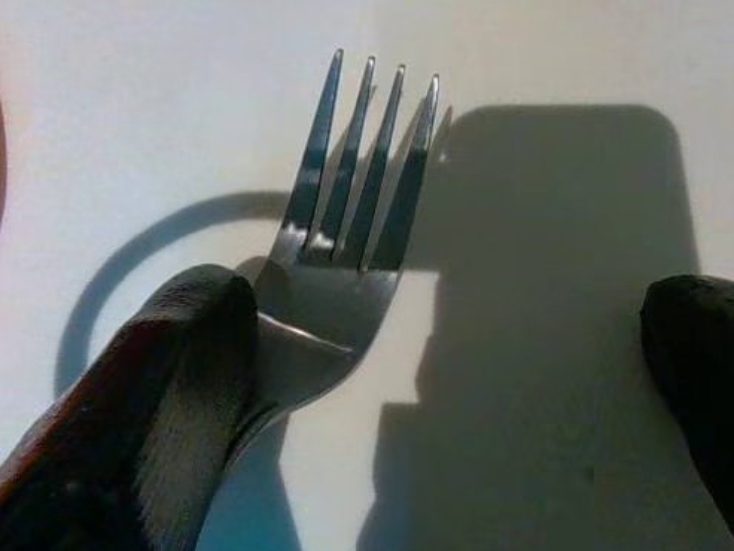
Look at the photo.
Checking: how far is the surface at (x=393, y=526) from the fork @ (x=323, y=291)? Use cm. Round it. Just the number.
4
Estimate how far from the lens the surface at (x=48, y=329) is. Use cm. Round it. Just the number.
12
How far does the surface at (x=627, y=465) sit from the surface at (x=48, y=329)? Use cm. Round it. Just the number.
11
If I drew a straight line from the surface at (x=191, y=325) to the surface at (x=654, y=107), how long would it be? Use cm. Round it. Just the number.
11
depth of the surface at (x=654, y=107) relative to the surface at (x=155, y=328), how much more
Use cm. Round it. Just the number.
5
Verify: the fork @ (x=323, y=291) has smaller depth from the camera than the surface at (x=191, y=325).
no
If you measured straight from the surface at (x=155, y=328) to the surface at (x=629, y=352) with a ruler, what would you get? Use cm. Round it. Just the number.
8
What's the camera's distance to the surface at (x=627, y=465)? Use cm. Round it. Just the number.
10
